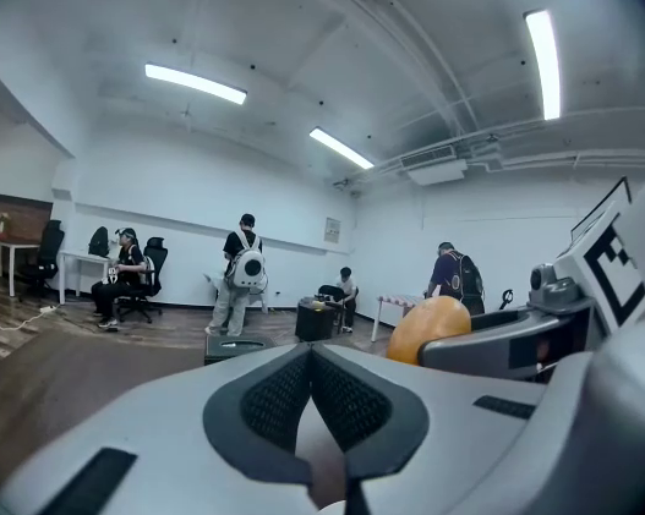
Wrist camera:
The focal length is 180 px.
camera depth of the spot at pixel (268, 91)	216 centimetres.
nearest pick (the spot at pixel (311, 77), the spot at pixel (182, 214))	The spot at pixel (311, 77).
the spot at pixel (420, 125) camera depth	259 centimetres.
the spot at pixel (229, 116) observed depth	258 centimetres.
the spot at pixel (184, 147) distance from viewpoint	256 centimetres.
